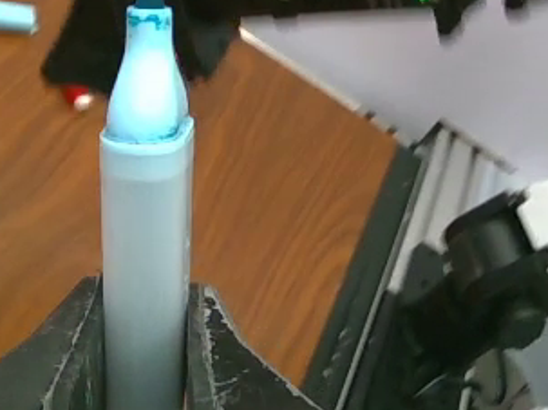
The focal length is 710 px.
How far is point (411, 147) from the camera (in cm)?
77.8
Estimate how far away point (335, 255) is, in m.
0.601
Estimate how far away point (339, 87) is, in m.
0.808
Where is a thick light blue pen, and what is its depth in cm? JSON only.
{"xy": [147, 212], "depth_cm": 11.6}
